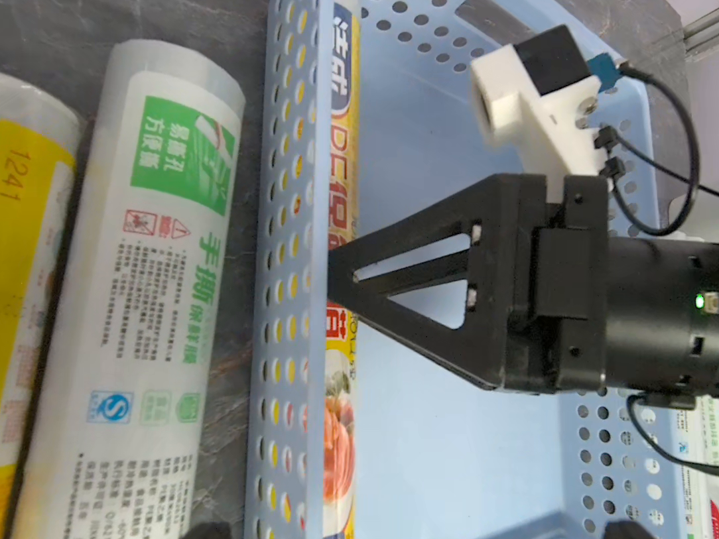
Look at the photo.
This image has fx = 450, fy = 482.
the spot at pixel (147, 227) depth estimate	15.4 cm
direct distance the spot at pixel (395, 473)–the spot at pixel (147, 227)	17.1 cm
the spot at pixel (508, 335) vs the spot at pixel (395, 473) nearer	the spot at pixel (508, 335)
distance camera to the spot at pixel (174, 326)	15.3 cm
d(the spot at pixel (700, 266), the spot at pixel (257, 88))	20.7 cm
